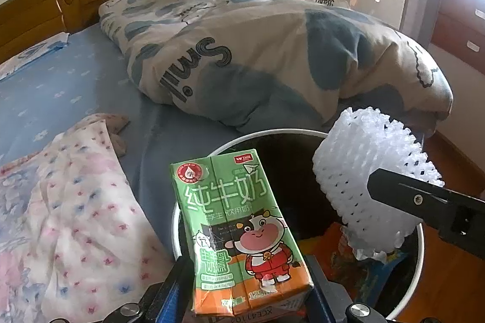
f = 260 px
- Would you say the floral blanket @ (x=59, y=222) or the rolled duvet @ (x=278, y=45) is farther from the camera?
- Farther: the rolled duvet
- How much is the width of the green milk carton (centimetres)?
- Looks like 4.1cm.
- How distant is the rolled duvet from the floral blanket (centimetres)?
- 35.3cm or so.
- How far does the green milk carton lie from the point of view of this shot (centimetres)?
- Approximately 11.0cm.
